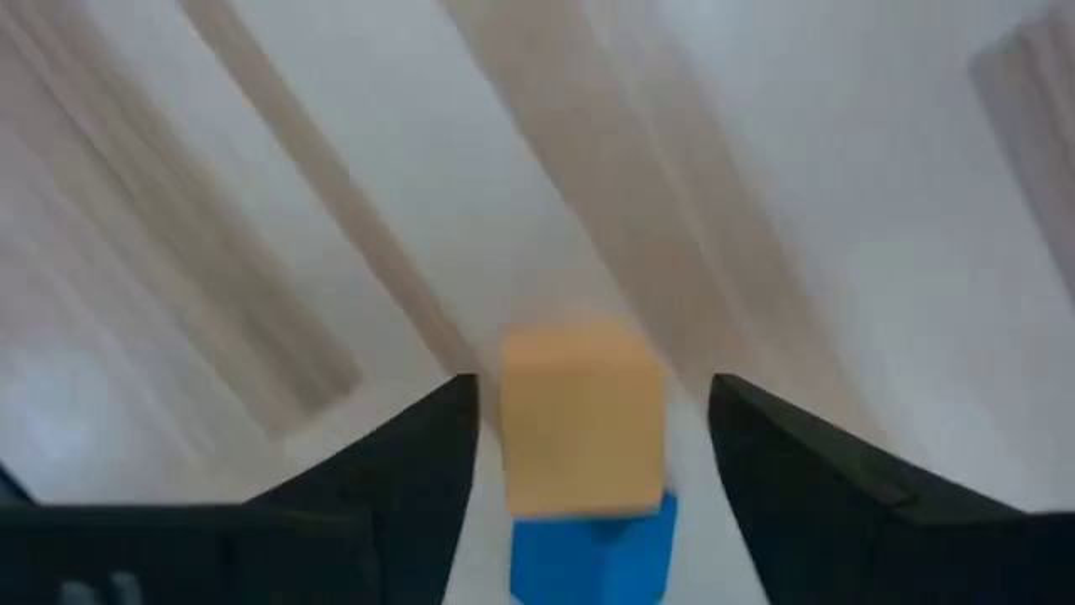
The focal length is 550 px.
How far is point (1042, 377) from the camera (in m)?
0.129
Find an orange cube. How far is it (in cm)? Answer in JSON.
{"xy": [578, 417], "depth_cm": 9.6}
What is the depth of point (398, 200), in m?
0.114
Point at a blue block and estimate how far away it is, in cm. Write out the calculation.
Location: (592, 552)
Opposite edges: (513, 549), (672, 549)
Size in the image = 672 - 513 = 159 px
True size: about 3.6 cm
Distance from the camera = focal length * true size / size in the image = 550 * 3.6 / 159 = 12.5 cm
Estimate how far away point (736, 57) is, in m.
0.111
